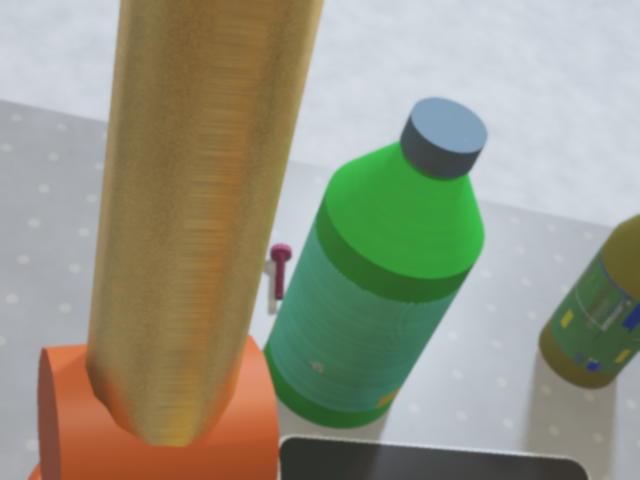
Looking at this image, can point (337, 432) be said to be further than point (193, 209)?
Yes

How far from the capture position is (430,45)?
2117mm

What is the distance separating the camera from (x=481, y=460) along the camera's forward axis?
0.440 meters

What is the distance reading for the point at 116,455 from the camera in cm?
27.6

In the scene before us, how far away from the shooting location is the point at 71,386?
28.0 cm

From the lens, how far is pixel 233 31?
0.670 feet

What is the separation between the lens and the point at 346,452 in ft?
1.390

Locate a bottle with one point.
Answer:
(379,269)

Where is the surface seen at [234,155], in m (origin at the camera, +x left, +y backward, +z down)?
(0.020, -0.224, -0.020)

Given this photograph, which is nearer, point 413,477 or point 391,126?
point 413,477

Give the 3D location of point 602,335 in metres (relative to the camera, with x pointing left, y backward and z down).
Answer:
(-0.138, -0.470, 0.047)

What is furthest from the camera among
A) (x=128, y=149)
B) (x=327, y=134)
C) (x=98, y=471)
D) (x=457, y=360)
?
(x=327, y=134)

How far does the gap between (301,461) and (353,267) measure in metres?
0.099

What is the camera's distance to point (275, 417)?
0.296 m

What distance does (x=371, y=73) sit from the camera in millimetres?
1986

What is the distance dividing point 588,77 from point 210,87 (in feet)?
6.964

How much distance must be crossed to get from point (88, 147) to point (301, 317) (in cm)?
18.2

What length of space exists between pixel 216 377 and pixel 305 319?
13.3cm
